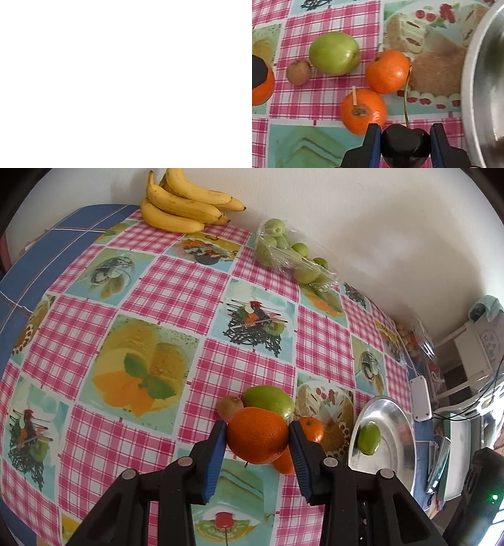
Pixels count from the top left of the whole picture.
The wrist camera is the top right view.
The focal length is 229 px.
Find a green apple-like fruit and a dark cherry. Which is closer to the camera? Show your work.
Green apple-like fruit: at (334, 53), depth ≈ 18.3 cm
Dark cherry: at (405, 148), depth ≈ 11.0 cm
Compare the depths: 11.0 < 18.3
Closer to the camera: dark cherry
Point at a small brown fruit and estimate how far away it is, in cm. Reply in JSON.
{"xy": [299, 71], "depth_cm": 19.8}
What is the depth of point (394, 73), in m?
0.170
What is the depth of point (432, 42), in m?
0.205
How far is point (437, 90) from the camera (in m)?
0.189
